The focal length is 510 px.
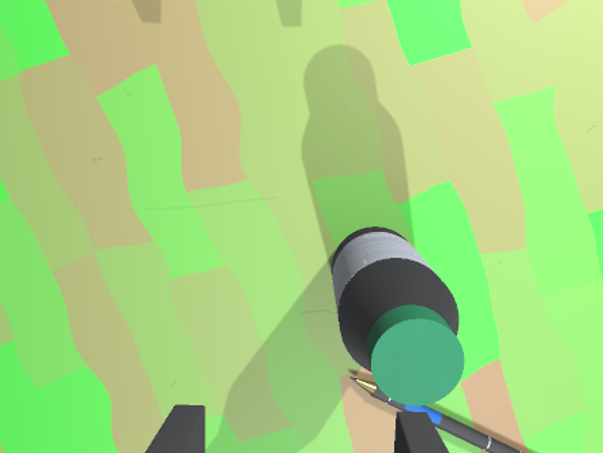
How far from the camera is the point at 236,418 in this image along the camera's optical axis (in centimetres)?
29.5

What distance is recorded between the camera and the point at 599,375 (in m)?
0.29

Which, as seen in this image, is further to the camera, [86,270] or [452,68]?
[86,270]

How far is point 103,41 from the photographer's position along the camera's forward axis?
0.846 ft

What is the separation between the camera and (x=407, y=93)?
0.853 feet

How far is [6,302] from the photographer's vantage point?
285 millimetres

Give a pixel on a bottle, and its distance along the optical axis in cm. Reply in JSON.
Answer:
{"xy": [397, 317], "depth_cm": 16.8}

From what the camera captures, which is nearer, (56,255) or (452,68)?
(452,68)

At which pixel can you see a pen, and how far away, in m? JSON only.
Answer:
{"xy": [468, 434], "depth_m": 0.286}

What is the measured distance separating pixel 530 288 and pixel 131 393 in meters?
0.23

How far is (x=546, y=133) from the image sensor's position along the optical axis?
0.26 m

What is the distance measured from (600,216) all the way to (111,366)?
28.0cm

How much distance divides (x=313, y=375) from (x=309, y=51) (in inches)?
6.92

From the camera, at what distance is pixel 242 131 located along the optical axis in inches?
10.44

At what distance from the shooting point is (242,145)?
0.874ft

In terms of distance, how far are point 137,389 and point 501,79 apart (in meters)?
0.26

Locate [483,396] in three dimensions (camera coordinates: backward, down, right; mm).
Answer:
(-290, 96, 103)

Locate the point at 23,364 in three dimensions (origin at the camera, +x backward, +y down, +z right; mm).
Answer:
(-292, 79, -158)
